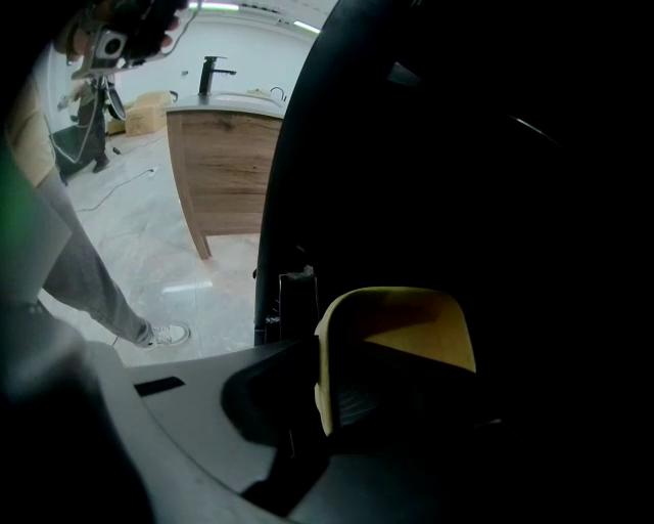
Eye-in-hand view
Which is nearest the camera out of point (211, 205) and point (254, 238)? point (211, 205)
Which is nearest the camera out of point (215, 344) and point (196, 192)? point (196, 192)
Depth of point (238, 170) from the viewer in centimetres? 46.9 cm
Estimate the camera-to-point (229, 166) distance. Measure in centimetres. 44.0 cm
